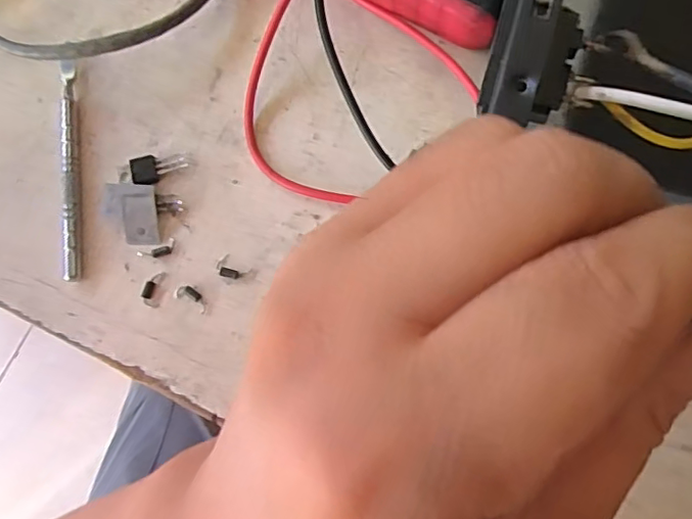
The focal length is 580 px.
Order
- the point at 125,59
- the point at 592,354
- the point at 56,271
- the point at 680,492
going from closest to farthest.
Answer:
the point at 592,354 → the point at 680,492 → the point at 56,271 → the point at 125,59

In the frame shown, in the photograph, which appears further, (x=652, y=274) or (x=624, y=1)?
(x=624, y=1)

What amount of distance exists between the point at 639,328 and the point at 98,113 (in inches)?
8.30

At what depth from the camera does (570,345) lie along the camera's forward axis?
73 millimetres

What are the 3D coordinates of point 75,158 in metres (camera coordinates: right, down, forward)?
(-0.100, -0.037, 0.219)

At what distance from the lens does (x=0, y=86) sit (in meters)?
0.227

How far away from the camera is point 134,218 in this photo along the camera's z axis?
0.696 ft

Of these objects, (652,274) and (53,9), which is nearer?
(652,274)

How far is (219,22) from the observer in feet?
0.758

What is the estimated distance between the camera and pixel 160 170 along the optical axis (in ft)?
0.715

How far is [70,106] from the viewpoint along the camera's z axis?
0.733 feet

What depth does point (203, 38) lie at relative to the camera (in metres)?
0.231

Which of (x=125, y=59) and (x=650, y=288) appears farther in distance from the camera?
(x=125, y=59)

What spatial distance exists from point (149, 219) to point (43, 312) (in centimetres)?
5.0

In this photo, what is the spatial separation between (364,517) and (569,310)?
37mm

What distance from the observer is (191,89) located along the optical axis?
226mm

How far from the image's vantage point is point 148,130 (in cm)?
22.4

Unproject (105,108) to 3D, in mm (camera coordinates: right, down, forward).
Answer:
(-91, -57, 226)

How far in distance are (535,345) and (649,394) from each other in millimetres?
33

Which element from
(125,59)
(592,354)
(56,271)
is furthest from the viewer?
(125,59)

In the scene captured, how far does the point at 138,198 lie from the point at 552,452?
0.175m

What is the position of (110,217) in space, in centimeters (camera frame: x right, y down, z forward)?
(-8.5, -1.5, 21.5)

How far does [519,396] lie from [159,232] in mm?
170
